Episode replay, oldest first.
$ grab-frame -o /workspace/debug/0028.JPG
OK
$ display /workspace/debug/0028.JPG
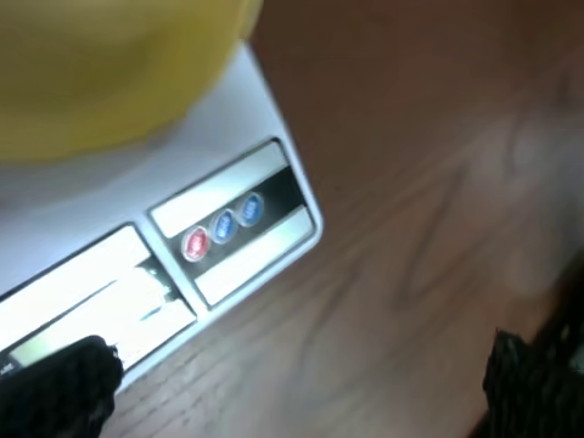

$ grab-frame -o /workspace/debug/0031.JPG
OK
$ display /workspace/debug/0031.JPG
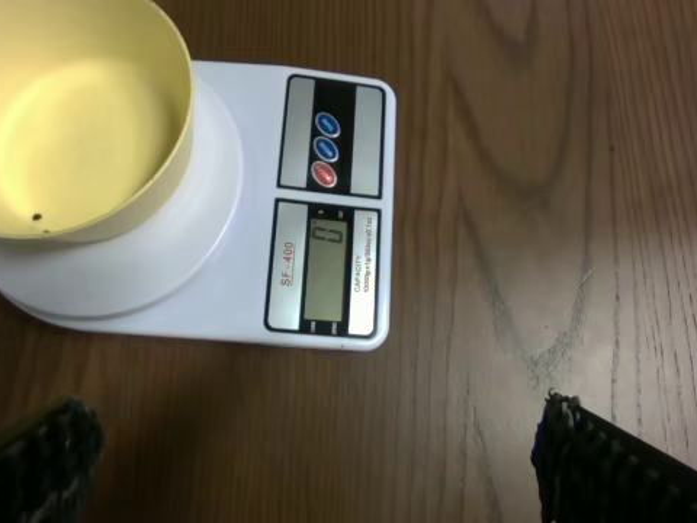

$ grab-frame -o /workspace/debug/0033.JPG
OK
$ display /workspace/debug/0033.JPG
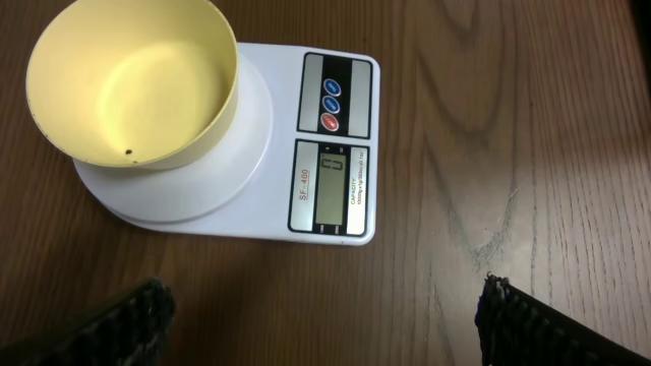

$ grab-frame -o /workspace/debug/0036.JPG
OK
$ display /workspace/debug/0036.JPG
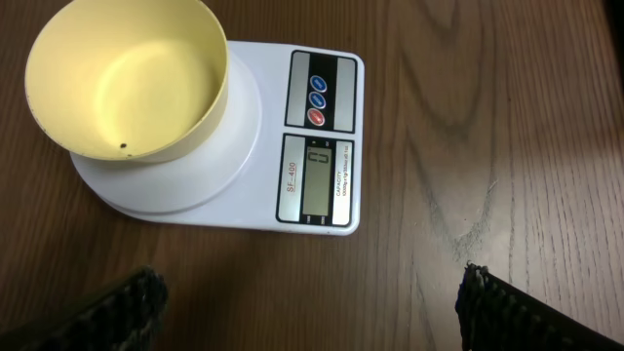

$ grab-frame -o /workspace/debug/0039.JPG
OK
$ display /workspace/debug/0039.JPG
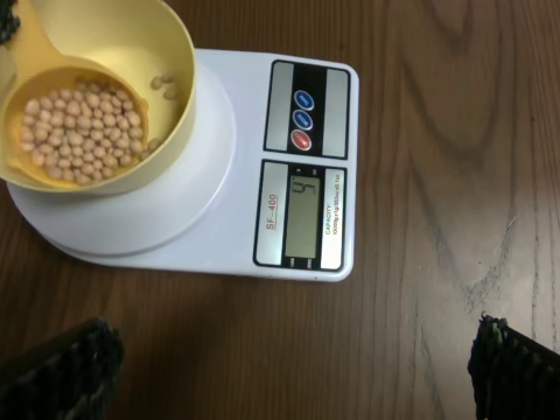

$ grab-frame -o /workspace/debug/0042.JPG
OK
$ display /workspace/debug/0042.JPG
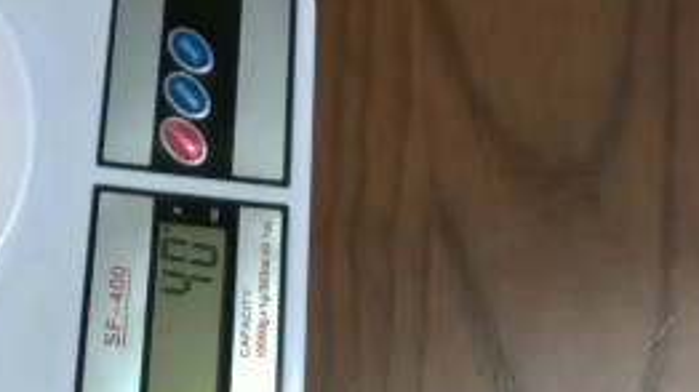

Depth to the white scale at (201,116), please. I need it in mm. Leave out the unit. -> 255
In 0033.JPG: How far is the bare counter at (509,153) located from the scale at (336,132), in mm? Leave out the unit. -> 141
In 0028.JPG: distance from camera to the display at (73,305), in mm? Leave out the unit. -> 152
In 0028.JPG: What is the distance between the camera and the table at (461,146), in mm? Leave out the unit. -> 277
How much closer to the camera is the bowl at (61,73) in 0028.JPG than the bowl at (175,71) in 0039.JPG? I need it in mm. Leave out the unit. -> 103
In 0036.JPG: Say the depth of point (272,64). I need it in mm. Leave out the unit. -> 259
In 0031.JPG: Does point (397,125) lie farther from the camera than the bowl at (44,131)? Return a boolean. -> true
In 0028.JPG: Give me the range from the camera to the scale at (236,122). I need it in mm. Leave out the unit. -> 173
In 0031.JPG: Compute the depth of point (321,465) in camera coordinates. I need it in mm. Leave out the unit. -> 234
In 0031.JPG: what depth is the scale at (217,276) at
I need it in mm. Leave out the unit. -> 230
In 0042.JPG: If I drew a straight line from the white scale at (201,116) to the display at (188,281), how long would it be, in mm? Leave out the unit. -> 50
